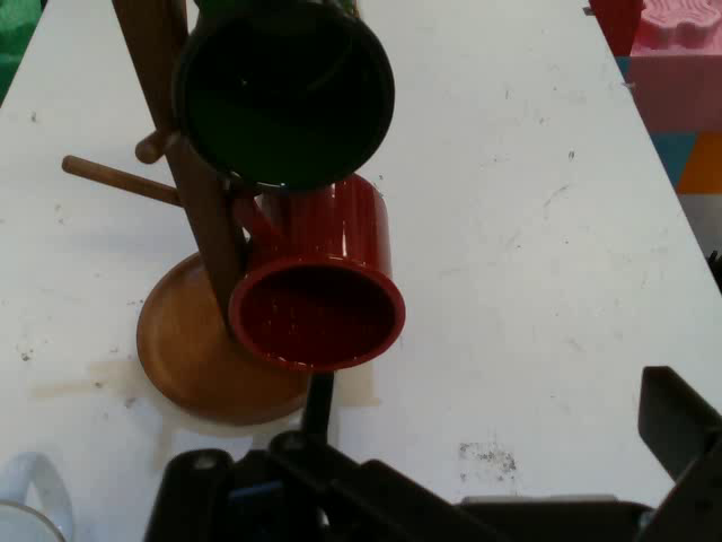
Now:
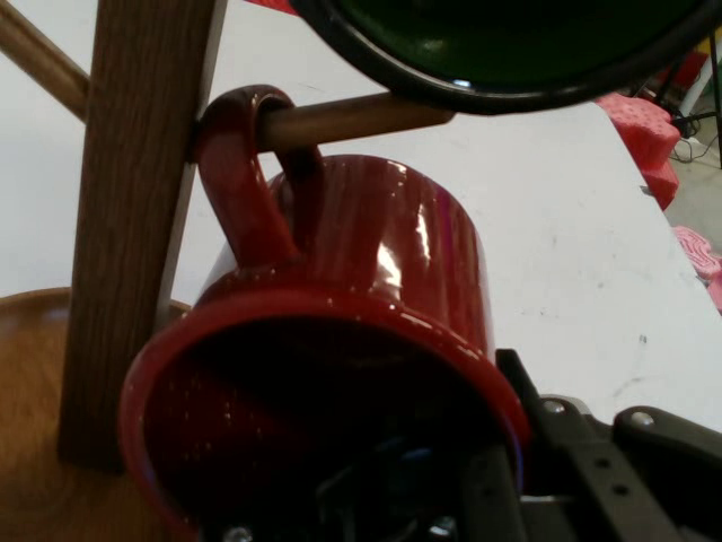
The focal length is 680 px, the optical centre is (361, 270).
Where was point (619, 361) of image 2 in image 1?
[551, 179]
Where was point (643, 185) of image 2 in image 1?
[586, 6]
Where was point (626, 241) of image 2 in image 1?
[566, 70]
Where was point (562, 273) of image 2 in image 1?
[511, 122]
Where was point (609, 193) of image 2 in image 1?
[555, 27]
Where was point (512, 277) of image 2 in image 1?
[472, 139]
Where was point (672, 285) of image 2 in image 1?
[601, 98]
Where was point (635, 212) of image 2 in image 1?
[577, 38]
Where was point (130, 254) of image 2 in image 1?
[224, 249]
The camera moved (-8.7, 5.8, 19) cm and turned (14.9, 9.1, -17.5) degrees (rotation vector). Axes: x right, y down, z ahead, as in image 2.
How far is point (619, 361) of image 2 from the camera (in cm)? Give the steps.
Same point in image 1: (551, 179)
Lens distortion: small
Without the rotation = (551, 179) rotated by (-14.9, -9.1, 17.5) degrees = (432, 398)
Shift in x = 432 - 619 = -187 px
Pixels from centre = 432 - 361 = 71 px
Depth = (focal length * move right - pixels from centre * move ahead) / shift = (680 * (-8.7) - 71 * 19) / (-187) = (-5916 - 1349) / (-187) = -7265 / (-187) = 38.9 cm
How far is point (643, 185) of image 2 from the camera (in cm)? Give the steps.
Same point in image 1: (586, 6)
Lens distortion: small
Without the rotation = (586, 6) rotated by (-14.9, -9.1, 17.5) degrees = (501, 255)
Shift in x = 501 - 643 = -142 px
Pixels from centre = 501 - 361 = 140 px
Depth = (focal length * move right - pixels from centre * move ahead) / shift = (680 * (-8.7) - 140 * 19) / (-142) = (-5916 - 2660) / (-142) = -8576 / (-142) = 60.4 cm
